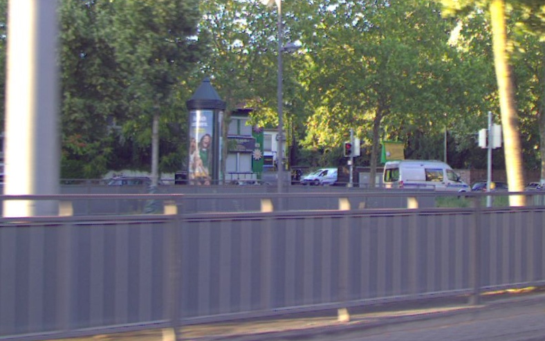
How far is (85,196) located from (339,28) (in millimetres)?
33530

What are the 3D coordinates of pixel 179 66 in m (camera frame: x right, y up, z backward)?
(-2.35, 2.53, -17.24)

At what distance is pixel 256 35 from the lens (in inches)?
1231

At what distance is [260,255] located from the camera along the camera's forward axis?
500cm

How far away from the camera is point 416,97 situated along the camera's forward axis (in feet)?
114

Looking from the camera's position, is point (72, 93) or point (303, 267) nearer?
point (303, 267)

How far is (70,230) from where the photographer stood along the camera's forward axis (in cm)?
432

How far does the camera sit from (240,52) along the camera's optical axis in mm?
33239

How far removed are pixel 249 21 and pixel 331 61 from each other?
39.6ft

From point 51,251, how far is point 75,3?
2332 centimetres

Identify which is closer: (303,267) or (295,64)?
(303,267)

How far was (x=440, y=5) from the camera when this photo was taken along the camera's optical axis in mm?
8786

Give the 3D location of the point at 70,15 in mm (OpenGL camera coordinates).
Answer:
(-7270, 5367, -24447)

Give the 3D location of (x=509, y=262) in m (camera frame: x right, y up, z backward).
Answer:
(2.20, -0.82, -6.33)

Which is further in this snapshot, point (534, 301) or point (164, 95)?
point (164, 95)

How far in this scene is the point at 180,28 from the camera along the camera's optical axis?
16943mm

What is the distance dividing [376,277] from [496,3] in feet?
11.9

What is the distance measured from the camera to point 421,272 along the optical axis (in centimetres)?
580

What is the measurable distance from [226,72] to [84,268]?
93.1 feet

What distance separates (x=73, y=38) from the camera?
24956 millimetres

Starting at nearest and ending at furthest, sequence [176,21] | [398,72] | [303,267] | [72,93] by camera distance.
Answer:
[303,267] < [176,21] < [72,93] < [398,72]

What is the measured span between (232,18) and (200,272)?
3091 cm

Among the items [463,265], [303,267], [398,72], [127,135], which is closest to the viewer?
[303,267]
